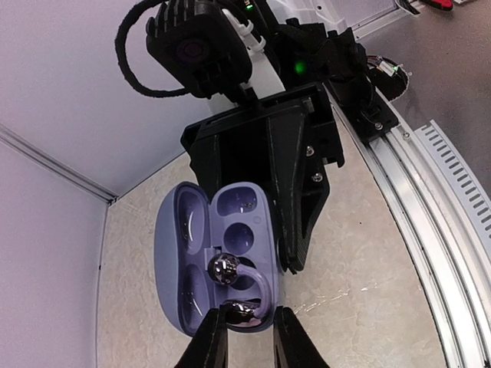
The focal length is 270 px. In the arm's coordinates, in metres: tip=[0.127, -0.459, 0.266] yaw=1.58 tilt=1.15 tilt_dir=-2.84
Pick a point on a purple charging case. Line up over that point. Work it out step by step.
Purple charging case: at (196, 229)
Spot straight below the gripper: (249, 318)
Gap right in the image ≈ -0.016 m
Gap up in the image ≈ 0.036 m
Image right, in the arm's axes = (cos(yaw), sin(yaw)) = (cos(1.58), sin(1.58)) = (-0.009, 1.000)
Image up, in the arm's axes = (-sin(yaw), cos(yaw)) = (-1.000, -0.009)
Move = gap right · image right + gap up · image up = -0.016 · (-0.009, 1.000) + 0.036 · (-1.000, -0.009) = (-0.036, -0.016) m
New position = tip + move = (0.127, -0.459) + (-0.036, -0.016) = (0.091, -0.475) m
Distance to move = √((-0.036)² + (-0.016)²) = 0.039 m
Already lined up (within 0.02 m)? 0.039 ≥ 0.02, so no
